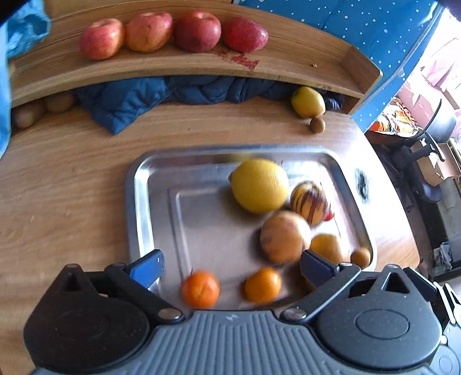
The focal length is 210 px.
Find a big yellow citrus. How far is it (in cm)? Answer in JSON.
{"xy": [259, 185], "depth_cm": 20.2}
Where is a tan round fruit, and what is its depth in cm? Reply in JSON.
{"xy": [285, 236], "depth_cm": 18.7}
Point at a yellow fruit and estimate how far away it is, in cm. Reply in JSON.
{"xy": [307, 101], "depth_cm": 31.1}
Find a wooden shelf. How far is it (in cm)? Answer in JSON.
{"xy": [288, 63], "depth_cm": 30.3}
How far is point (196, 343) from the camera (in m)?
0.047
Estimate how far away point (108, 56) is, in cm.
19.5
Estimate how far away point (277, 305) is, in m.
0.196
